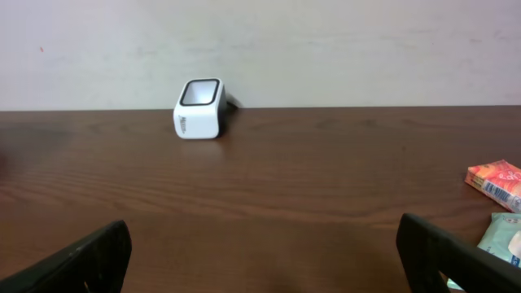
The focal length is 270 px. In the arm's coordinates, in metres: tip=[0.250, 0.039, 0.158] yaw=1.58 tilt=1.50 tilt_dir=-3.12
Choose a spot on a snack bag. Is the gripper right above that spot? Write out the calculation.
Snack bag: at (494, 177)
Spot straight below the gripper: below the image
Offset right in the image ≈ 0.281 m
Offset up in the image ≈ 0.205 m
Image right, in the arm's axes = (cos(yaw), sin(yaw)) = (cos(1.58), sin(1.58)) = (-0.009, 1.000)
Image up, in the arm's axes = (-sin(yaw), cos(yaw)) = (-1.000, -0.009)
Move = offset right × image right + offset up × image up = 0.281 × (-0.009, 1.000) + 0.205 × (-1.000, -0.009) = (-0.208, 0.279) m
Target = tip + move = (0.250, 0.039) + (-0.208, 0.279) = (0.042, 0.318) m
Length of the move = √((-0.208)² + 0.279²) = 0.348 m
Lined up (within 0.02 m)? 0.348 ≥ 0.02, so no
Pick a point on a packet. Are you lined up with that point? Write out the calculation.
Packet: at (505, 225)
Spot straight below the gripper: below the image
Offset right in the image ≈ 0.241 m
Offset up in the image ≈ 0.136 m
Image right, in the arm's axes = (cos(yaw), sin(yaw)) = (cos(1.58), sin(1.58)) = (-0.009, 1.000)
Image up, in the arm's axes = (-sin(yaw), cos(yaw)) = (-1.000, -0.009)
Move = offset right × image right + offset up × image up = 0.241 × (-0.009, 1.000) + 0.136 × (-1.000, -0.009) = (-0.138, 0.240) m
Target = tip + move = (0.250, 0.039) + (-0.138, 0.240) = (0.112, 0.279) m
Length of the move = √((-0.138)² + 0.240²) = 0.277 m
Lined up (within 0.02 m)? 0.277 ≥ 0.02, so no
